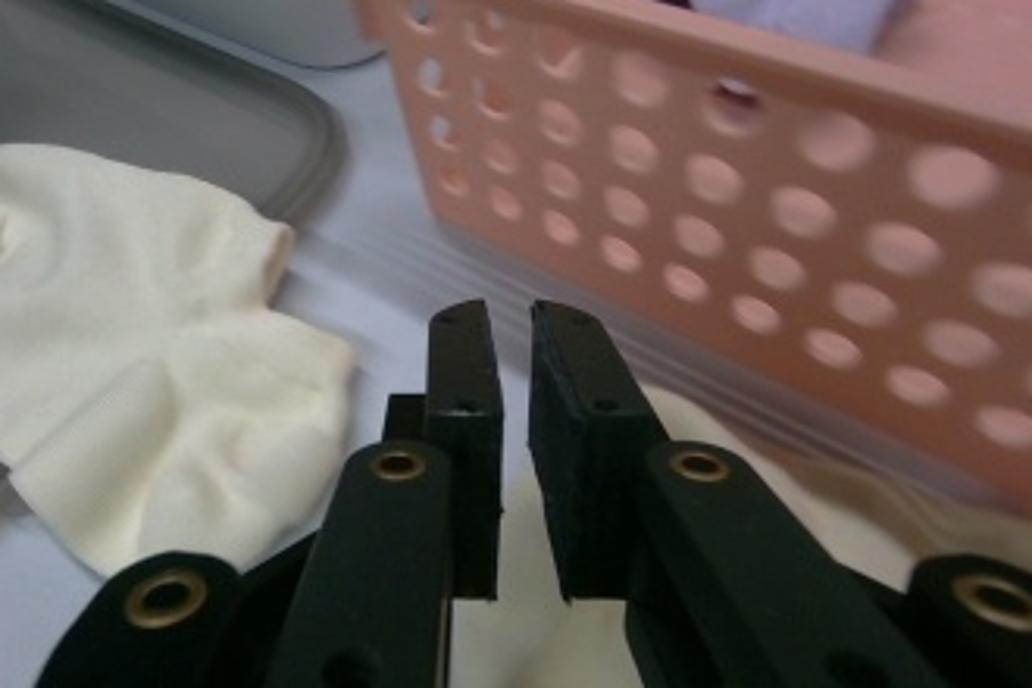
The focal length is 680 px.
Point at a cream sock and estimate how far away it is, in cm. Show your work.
Location: (104, 345)
Opposite edges: (2, 462), (257, 212)
Apparent size = sqrt((257 - 2)**2 + (462 - 212)**2) = 357 px
Physical size ~ 8.0 cm
Distance = focal length * physical size / apparent size = 680 * 8.0 / 357 = 15.2 cm
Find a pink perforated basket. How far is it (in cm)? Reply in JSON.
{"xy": [758, 251], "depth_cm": 12.0}
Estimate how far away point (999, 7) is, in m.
0.210
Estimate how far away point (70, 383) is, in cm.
15.4
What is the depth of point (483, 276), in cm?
17.4
